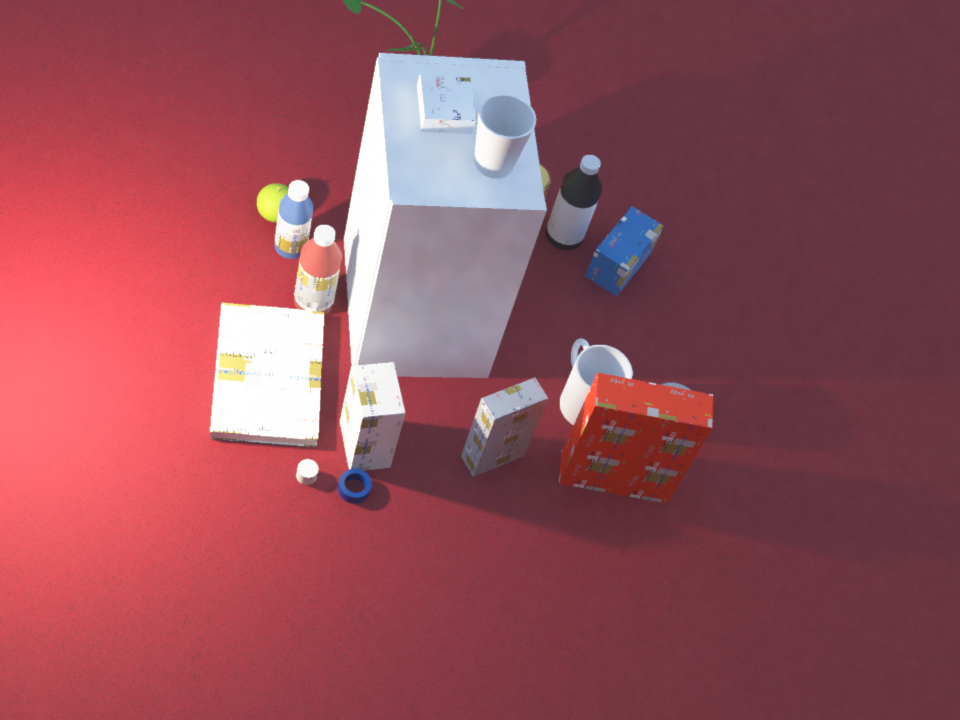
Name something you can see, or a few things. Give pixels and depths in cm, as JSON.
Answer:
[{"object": "book", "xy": [268, 375], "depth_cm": 235.3}, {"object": "box", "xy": [372, 416], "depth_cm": 219.0}]

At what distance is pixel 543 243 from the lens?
2.613 m

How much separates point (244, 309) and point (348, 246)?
19.7cm

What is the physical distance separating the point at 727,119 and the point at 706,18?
0.249 metres

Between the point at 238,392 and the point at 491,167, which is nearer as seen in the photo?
the point at 491,167

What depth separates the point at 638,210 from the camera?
2.591m

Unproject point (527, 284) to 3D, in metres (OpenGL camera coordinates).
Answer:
(0.077, 0.122, -2.561)

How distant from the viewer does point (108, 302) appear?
2397 millimetres

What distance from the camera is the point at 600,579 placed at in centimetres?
229.4

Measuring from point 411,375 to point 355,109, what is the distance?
538 millimetres

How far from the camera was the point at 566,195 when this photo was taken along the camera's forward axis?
251.4 cm

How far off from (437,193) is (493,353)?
37.7 cm

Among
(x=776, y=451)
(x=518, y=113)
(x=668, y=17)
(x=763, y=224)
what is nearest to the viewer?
(x=518, y=113)

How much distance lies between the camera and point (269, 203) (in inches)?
98.11

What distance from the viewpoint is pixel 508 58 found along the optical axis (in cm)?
282.7

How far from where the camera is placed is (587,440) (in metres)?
2.259

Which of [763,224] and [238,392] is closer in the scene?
[238,392]

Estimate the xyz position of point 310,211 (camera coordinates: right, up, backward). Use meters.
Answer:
(-0.260, 0.227, -2.428)
